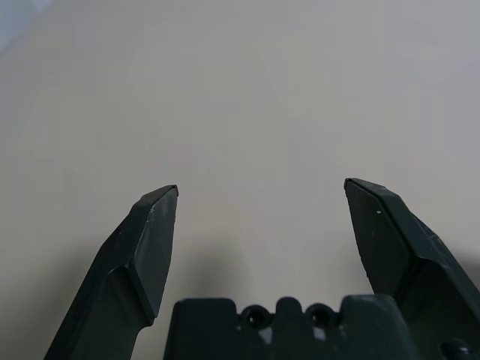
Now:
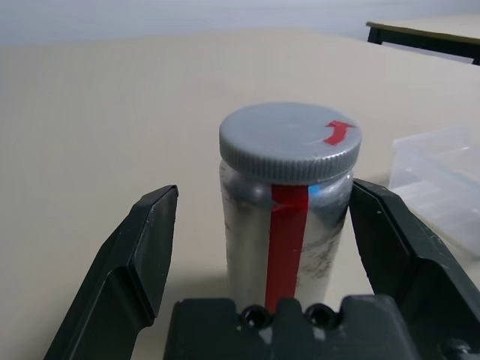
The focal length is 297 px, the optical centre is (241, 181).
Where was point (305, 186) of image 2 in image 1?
moved
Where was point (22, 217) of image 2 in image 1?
[278, 155]
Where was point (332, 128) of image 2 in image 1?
moved
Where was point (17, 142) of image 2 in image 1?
[244, 75]
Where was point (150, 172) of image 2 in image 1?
[381, 134]
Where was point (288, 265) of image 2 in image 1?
out of view
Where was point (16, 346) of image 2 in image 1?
[319, 275]
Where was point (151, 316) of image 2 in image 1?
on the gripper
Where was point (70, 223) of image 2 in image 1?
[322, 171]
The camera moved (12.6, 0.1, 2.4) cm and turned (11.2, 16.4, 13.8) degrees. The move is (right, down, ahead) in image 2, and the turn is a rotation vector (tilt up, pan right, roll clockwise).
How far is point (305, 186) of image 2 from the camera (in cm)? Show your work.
In image 1: it moved, so can't triangulate
Depth by eye: about 9.1 cm
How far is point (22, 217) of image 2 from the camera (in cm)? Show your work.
In image 1: (278, 155)
Lens distortion: small
With the camera's turn undone = (278, 155) rotated by (-11.2, -16.4, -13.8) degrees = (193, 215)
Disparity in x = 193 - 22 = 171 px
Pixels from centre = 193 - 241 = -48 px
Depth = (focal length * move right - pixels from centre * move ahead) / disparity = (297 * 12.6 - (-48) * 2.4) / 171 = (3742.2 - (-115.2)) / 171 = 3857.4 / 171 = 22.6 cm
